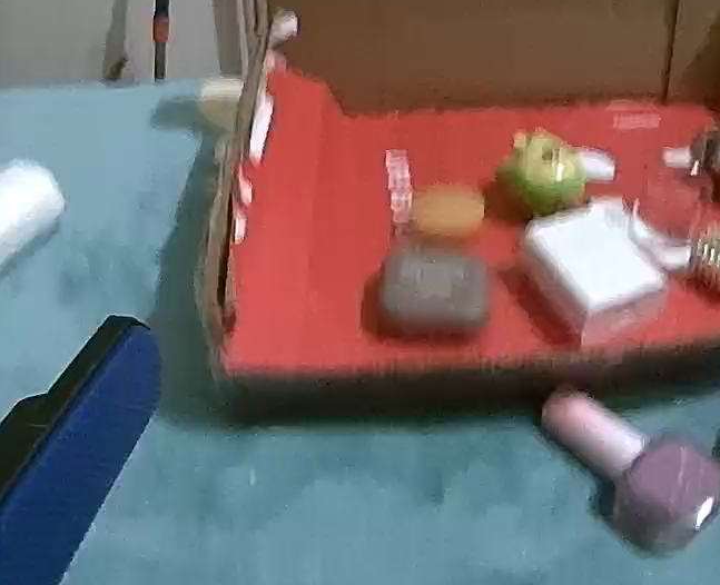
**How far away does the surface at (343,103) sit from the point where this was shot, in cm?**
44.7 centimeters

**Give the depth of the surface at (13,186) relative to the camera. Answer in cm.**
33.8 centimeters

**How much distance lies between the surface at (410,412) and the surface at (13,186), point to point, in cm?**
24.0 centimeters

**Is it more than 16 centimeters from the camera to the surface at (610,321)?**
Yep

